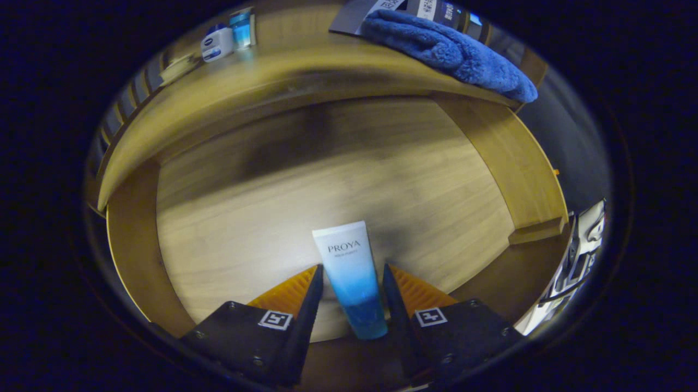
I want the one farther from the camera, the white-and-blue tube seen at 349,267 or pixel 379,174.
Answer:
pixel 379,174
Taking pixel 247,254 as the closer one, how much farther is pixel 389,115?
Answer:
roughly 2.6 inches
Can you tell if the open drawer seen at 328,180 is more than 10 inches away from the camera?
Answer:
no
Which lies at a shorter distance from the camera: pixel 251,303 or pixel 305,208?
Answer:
pixel 251,303
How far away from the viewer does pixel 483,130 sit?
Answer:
roughly 7.3 inches
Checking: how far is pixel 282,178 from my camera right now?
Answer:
roughly 6.9 inches
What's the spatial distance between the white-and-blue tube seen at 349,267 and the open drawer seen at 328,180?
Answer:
roughly 4.0 inches
